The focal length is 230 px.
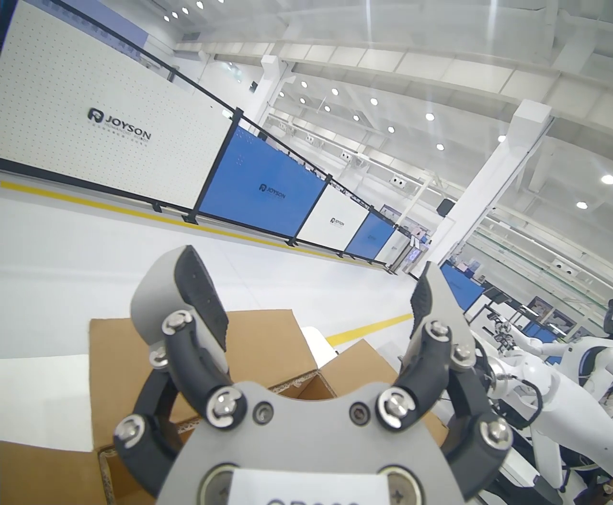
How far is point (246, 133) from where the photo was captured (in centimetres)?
211.7

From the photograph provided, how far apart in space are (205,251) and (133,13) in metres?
10.64

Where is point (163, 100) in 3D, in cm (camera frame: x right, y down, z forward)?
(-110.7, -112.4, 161.4)

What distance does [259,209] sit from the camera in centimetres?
274.1

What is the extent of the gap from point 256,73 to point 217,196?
8893 mm

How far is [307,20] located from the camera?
6.91 metres

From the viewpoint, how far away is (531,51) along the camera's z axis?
450.8 centimetres

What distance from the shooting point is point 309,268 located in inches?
119.74

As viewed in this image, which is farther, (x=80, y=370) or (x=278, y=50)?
(x=278, y=50)

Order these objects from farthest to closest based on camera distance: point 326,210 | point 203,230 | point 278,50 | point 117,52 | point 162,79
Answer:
point 278,50 > point 326,210 > point 203,230 > point 162,79 > point 117,52

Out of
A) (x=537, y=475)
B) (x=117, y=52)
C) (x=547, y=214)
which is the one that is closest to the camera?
(x=537, y=475)

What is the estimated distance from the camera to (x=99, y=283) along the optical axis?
1138mm

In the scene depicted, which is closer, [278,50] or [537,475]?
[537,475]

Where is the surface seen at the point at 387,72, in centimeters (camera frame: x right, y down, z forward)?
(218.5, -529.3, 649.3)

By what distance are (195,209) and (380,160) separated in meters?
8.14

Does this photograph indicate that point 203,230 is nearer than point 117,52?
No

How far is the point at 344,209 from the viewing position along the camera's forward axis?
368.1 cm

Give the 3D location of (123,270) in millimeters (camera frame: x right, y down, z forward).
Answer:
(-1112, 109, 1300)

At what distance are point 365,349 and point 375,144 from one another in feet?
31.77

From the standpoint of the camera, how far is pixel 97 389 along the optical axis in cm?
19.2

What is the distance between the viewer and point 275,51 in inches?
315.03

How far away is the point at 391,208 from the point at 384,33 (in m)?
5.24

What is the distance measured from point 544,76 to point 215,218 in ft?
26.07
